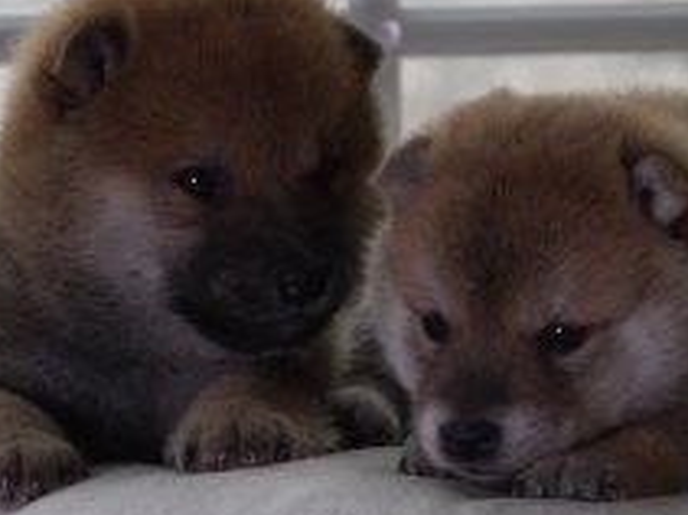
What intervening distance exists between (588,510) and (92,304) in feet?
2.67

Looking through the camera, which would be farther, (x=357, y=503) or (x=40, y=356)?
(x=40, y=356)

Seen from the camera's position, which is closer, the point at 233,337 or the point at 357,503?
the point at 357,503

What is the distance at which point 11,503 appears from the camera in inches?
103

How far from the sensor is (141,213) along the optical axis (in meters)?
2.88

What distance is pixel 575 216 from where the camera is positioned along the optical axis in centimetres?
261

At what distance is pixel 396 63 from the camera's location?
4442mm

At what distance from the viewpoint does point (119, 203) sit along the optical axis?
2.88 meters

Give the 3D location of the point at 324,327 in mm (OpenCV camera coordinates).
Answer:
(-22, 82, 2961)

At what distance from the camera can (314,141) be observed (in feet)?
9.53

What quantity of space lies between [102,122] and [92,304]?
0.22 m

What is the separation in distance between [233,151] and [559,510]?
0.69 metres

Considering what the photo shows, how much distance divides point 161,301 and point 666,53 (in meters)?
1.82

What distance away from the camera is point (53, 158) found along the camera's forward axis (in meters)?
2.93

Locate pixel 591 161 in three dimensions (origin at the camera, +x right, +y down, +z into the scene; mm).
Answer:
(261, -101, 2655)

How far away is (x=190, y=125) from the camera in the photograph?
112 inches

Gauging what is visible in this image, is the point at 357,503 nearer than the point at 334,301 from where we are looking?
Yes

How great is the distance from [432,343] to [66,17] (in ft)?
2.14

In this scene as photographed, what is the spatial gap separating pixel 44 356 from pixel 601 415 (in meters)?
0.71

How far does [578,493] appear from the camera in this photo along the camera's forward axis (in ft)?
8.13

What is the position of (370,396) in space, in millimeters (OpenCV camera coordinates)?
(32, 165, 3028)
